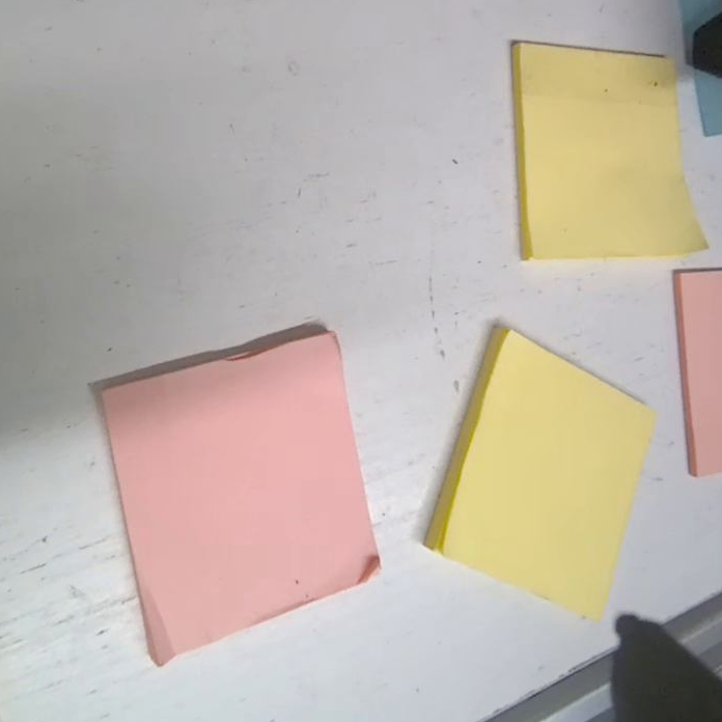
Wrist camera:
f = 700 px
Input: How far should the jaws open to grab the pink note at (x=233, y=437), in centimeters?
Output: Looks like 7.6 cm.
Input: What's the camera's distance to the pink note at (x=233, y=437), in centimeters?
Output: About 21.5 cm from the camera.
